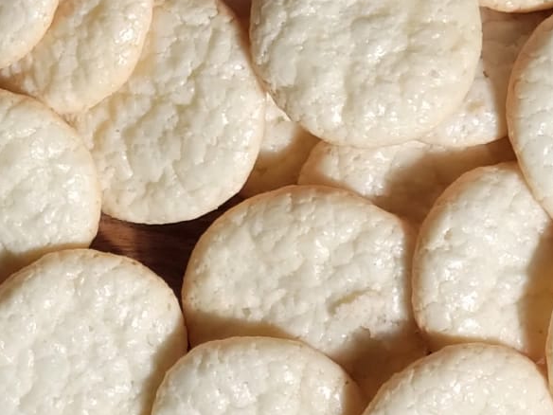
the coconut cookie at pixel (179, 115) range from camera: 50.0 centimeters.
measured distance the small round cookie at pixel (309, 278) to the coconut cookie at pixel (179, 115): 4.4 centimeters.
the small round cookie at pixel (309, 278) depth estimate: 49.7 centimeters.
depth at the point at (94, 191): 50.1 centimeters.
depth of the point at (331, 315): 50.1 centimeters.
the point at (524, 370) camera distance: 49.2 centimeters.
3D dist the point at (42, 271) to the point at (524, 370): 10.2 centimeters.
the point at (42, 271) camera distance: 49.5 centimeters.
